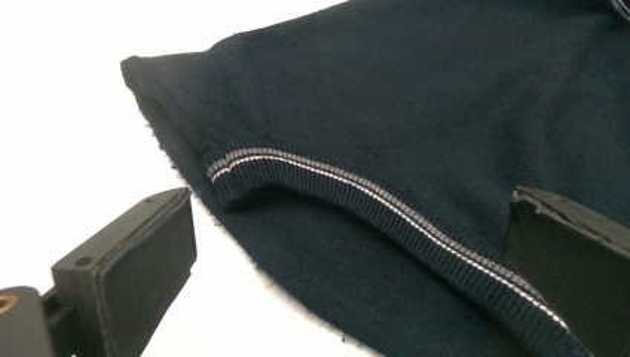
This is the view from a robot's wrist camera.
depth order point (x=263, y=52) vs point (x=535, y=240) - farther:
point (x=263, y=52)
depth order point (x=403, y=283) vs point (x=589, y=336) - farther:
point (x=403, y=283)
depth order point (x=602, y=330) vs point (x=34, y=174) - farther:
point (x=34, y=174)
3D dist point (x=403, y=283) to point (x=263, y=52) (millimetres):
175
point (x=184, y=49) observed depth (millimetres):
230
est. distance point (x=34, y=174) to point (x=589, y=336) (millimetres):
215
